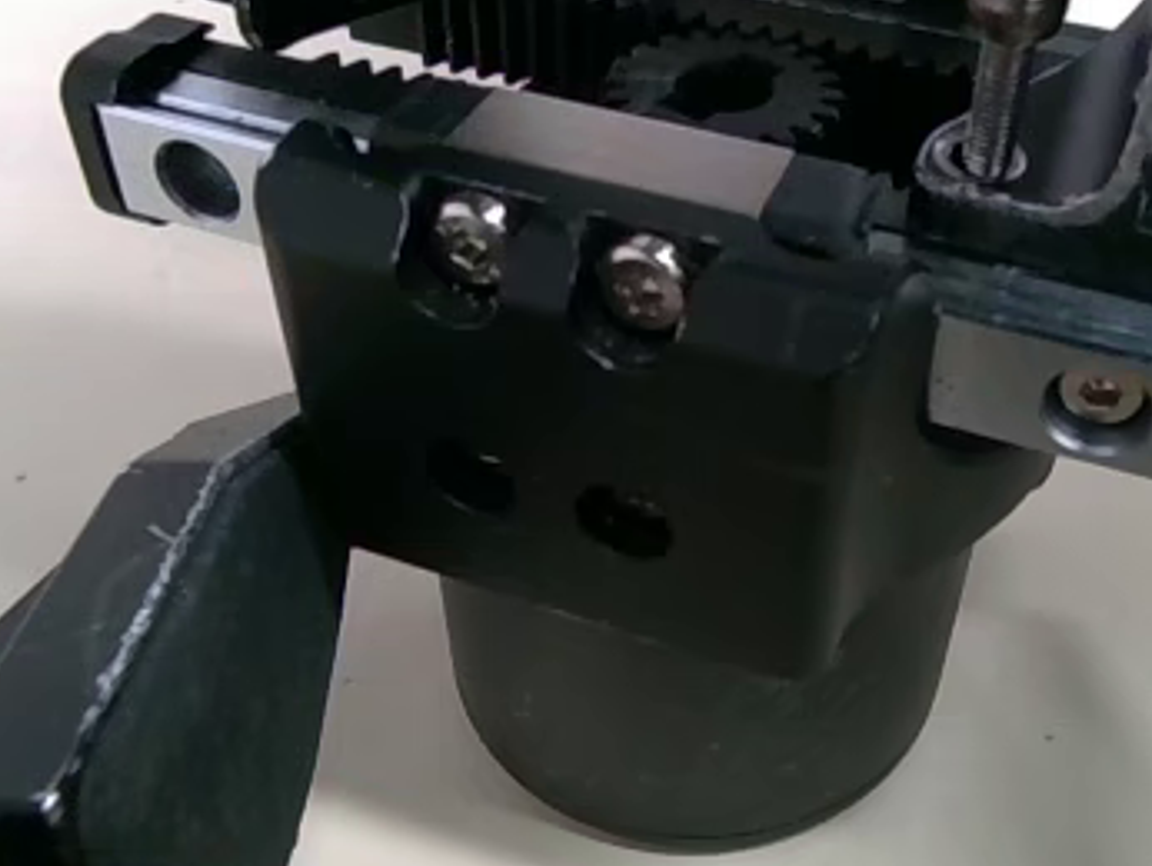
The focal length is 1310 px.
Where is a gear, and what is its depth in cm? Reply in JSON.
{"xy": [737, 84], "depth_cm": 9.8}
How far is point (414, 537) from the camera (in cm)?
8.5
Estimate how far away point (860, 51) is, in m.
0.100
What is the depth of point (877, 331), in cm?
6.7
